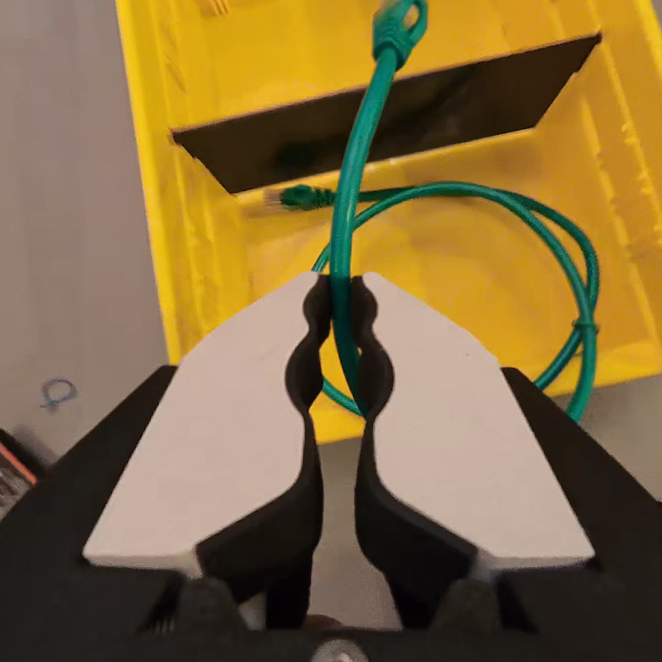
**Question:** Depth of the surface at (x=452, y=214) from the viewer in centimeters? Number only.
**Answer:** 29.4

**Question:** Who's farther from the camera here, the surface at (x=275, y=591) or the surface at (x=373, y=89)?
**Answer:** surface at (x=275, y=591)

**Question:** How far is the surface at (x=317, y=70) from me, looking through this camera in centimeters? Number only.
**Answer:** 31.5

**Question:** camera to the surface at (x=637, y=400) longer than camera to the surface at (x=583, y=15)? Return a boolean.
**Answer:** true

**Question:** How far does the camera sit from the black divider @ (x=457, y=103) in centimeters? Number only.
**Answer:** 24.6

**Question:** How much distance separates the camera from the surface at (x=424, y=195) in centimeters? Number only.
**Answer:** 26.9

